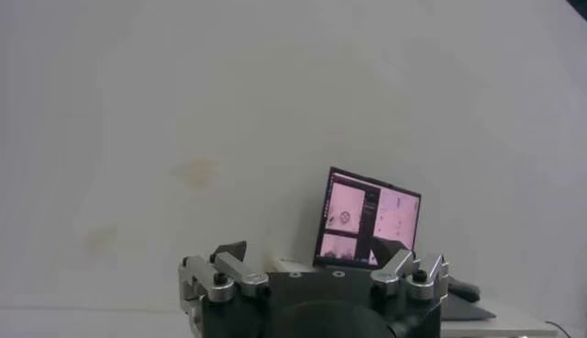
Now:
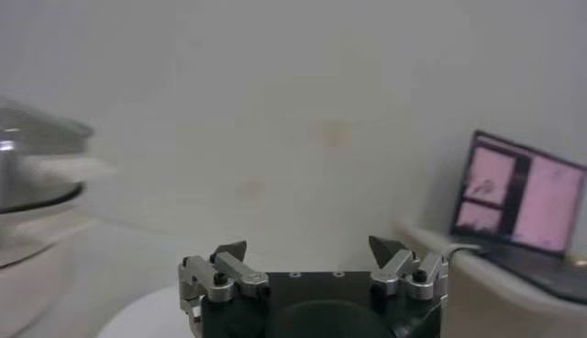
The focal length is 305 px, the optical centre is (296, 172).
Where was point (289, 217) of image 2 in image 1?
[149, 266]
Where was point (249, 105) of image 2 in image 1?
[95, 146]
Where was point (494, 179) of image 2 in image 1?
[349, 210]
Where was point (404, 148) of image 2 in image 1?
[270, 185]
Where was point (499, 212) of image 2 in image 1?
[355, 240]
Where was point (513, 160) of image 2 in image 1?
[363, 192]
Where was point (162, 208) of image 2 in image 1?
out of view
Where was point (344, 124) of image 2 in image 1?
[207, 164]
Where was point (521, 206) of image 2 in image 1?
[373, 232]
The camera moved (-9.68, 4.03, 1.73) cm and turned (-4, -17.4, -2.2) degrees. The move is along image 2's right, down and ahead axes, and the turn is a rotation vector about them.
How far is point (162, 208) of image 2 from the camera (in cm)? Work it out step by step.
Same point in image 1: out of view, so can't triangulate
Estimated depth ≈ 66.5 cm
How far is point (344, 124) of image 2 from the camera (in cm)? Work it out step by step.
Same point in image 1: (207, 164)
Lens distortion: small
Without the rotation = (207, 164) rotated by (4, 17.4, 2.2) degrees = (303, 142)
Shift in x = 303 − 344 = -41 px
Pixels from centre = 303 − 296 = 7 px
Depth = (focal length × move right − pixels from centre × move ahead) ÷ shift = (305 × (-9.68) − 7 × 1.73) ÷ (-41) = (-2952.4 − 12.11) ÷ (-41) = -2964.51 ÷ (-41) = 72.3 cm
